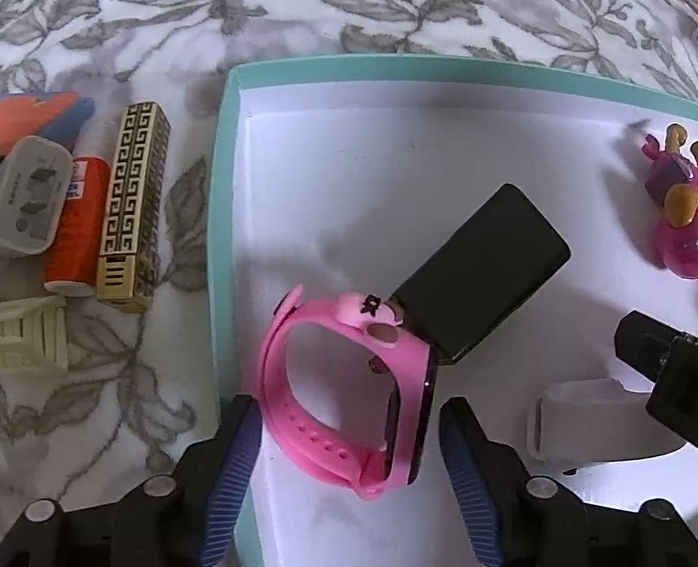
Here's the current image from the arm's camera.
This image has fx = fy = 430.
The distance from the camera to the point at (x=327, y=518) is 13.1 cm.
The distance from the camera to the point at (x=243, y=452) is 9.5 cm.
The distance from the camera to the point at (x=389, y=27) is 18.2 cm.
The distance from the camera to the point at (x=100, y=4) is 17.7 cm.
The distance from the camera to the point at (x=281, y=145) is 16.1 cm.
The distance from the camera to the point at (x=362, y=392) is 14.2 cm.
